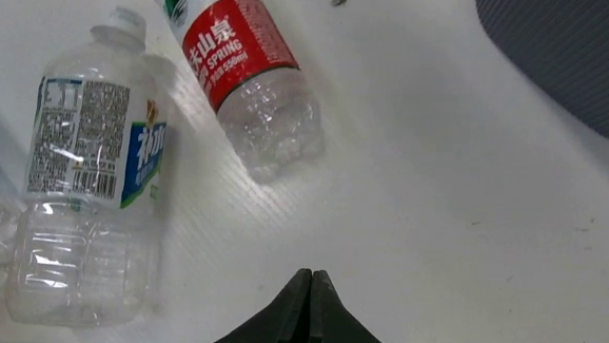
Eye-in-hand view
viewer distance to the white-capped bottle near x=84, y=242:
225 millimetres
the white-capped bottle near x=84, y=242 maximum length:
192 millimetres
